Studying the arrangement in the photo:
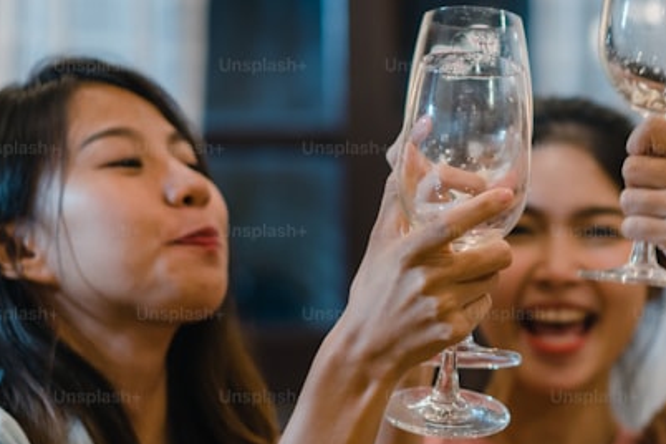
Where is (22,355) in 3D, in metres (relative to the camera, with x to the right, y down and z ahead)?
(-0.28, 0.12, 1.39)

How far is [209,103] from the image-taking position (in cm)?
330

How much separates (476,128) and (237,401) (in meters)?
0.64

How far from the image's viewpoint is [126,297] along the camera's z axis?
137 cm

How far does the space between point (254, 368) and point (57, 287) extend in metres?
0.25

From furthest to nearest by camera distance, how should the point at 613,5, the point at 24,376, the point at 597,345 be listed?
the point at 597,345 > the point at 24,376 > the point at 613,5

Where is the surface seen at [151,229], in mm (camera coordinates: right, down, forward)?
(-160, 7, 1368)

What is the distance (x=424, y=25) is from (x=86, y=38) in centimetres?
207

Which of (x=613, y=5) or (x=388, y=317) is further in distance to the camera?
(x=613, y=5)

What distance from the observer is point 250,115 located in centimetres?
326

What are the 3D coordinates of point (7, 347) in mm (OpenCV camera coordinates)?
(-291, 113, 1393)

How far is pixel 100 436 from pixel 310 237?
6.27 feet

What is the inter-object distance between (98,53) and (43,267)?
5.48 ft

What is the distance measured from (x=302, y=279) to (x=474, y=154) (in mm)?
2330

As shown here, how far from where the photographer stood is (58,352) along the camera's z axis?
4.65 ft

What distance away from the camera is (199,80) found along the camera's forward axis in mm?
3043

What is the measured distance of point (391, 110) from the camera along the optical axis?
3141 mm

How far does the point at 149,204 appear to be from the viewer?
1.38 metres

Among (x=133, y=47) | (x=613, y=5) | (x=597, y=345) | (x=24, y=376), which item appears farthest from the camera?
(x=133, y=47)

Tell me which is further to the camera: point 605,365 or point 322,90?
point 322,90

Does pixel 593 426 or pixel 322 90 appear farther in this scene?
pixel 322 90

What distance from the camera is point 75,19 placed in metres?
3.06

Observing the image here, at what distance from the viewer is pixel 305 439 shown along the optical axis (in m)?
1.01
